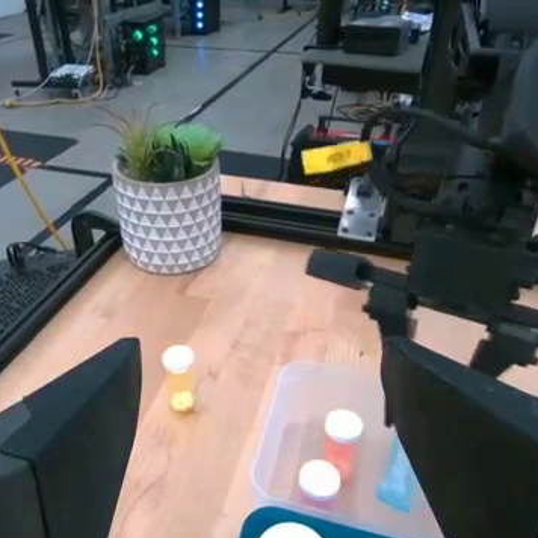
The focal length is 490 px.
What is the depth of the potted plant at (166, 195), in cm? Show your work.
True span ≈ 17.5 cm
Opposite edges: (166, 124), (166, 272)
Span in the image = 272 - 124 = 148 px
Distance = focal length · true span / span in the image = 490 · 17.5 / 148 = 57.9 cm
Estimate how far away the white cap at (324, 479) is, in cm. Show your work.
True span ≈ 2.8 cm
Opposite edges: (298, 479), (340, 479)
Span in the image = 340 - 298 = 42 px
Distance = focal length · true span / span in the image = 490 · 2.8 / 42 = 32.7 cm
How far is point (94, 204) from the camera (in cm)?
257.7
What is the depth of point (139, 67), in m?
4.75
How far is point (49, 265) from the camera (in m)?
1.09
